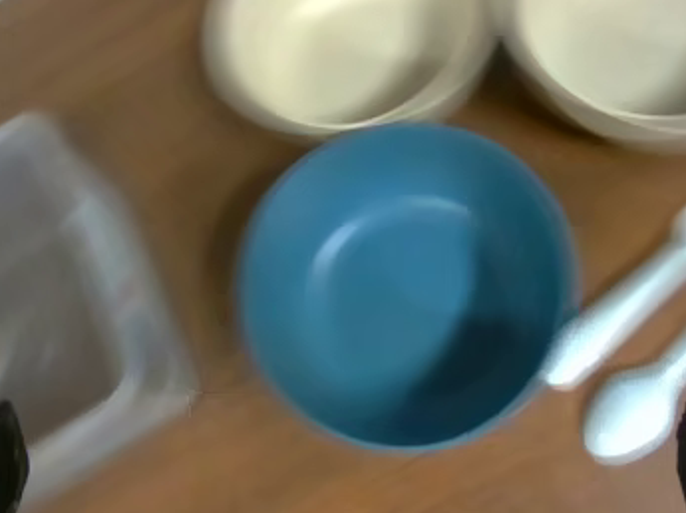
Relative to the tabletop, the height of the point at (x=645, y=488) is 0 millimeters.
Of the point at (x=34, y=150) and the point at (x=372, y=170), the point at (x=372, y=170) is lower.
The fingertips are 280 millimeters off the tabletop.
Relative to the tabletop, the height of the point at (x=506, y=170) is 58 millimeters.
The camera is 378 millimeters above the tabletop.
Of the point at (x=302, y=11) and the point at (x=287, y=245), the point at (x=302, y=11) is lower.
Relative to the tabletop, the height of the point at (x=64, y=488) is 0 millimeters.
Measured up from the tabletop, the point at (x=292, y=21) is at 19 millimeters.
